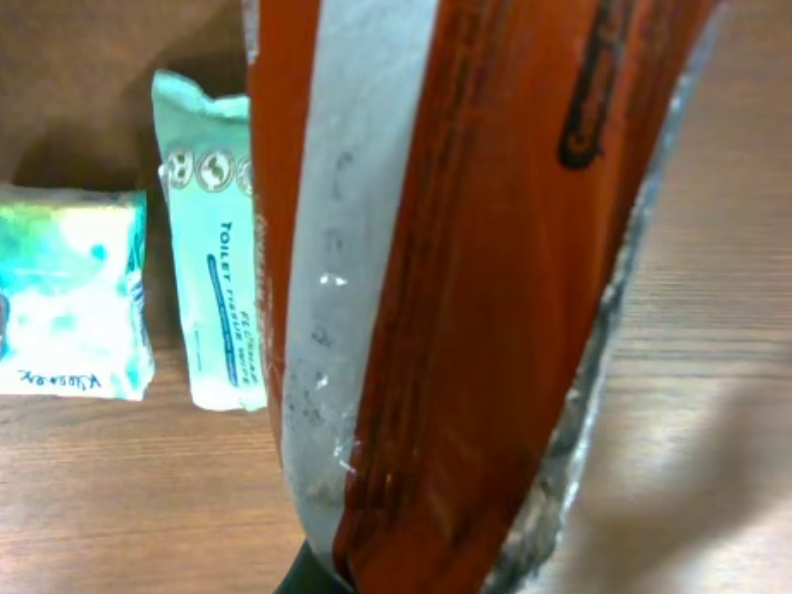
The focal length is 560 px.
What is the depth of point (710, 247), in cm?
26.0
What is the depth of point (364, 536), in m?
0.068
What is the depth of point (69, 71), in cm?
19.4
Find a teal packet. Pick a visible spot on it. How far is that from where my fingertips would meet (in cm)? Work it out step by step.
Where the fingertips would meet: pixel (382, 495), depth ≈ 9.5 cm
Teal packet: pixel (204, 140), depth ≈ 17.9 cm
Ahead = object depth − fingertip depth = 17.9 − 9.5 = 8.4 cm
Right of the fingertips ≈ -5.8 cm
Down from the fingertips ≈ -8.4 cm
Total distance = √(ahead² + right² + down²) = √(8.4² + (-5.8)² + (-8.4)²) = 13.2 cm
